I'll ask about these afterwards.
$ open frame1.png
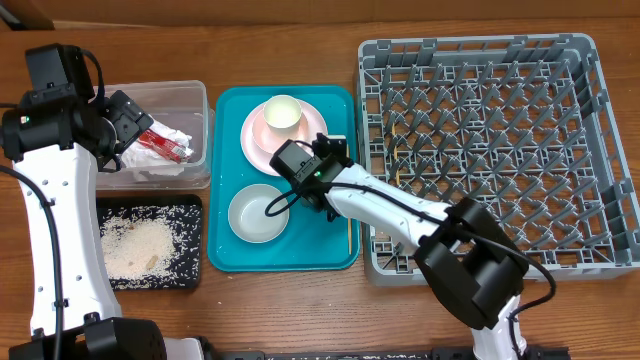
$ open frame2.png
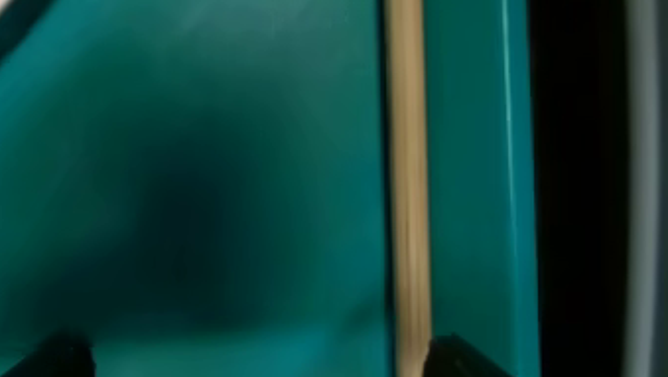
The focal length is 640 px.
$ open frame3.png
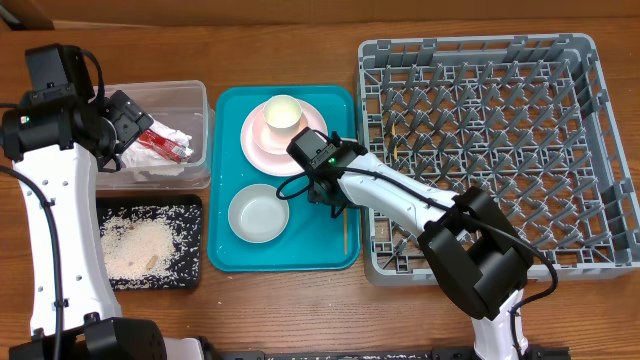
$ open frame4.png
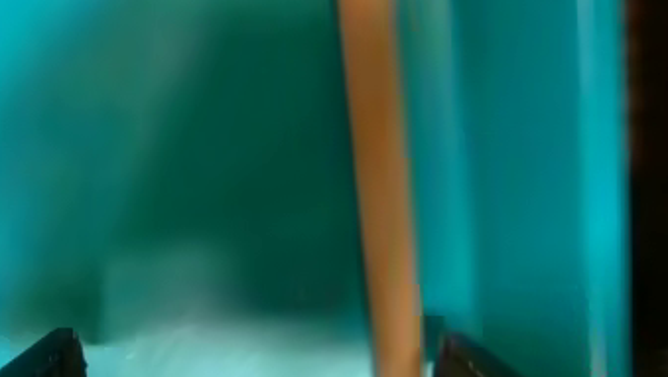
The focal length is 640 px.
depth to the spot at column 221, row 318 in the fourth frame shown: 105 millimetres
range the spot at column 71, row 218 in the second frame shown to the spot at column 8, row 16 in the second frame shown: 39 millimetres
